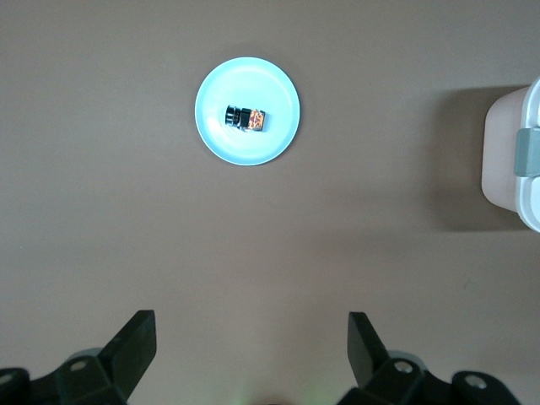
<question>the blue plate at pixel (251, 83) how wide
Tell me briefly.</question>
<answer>The real-world width of the blue plate at pixel (251, 83) is close to 18.5 cm.</answer>
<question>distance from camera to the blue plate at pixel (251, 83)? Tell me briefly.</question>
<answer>The z-distance from the camera to the blue plate at pixel (251, 83) is 57.5 cm.</answer>
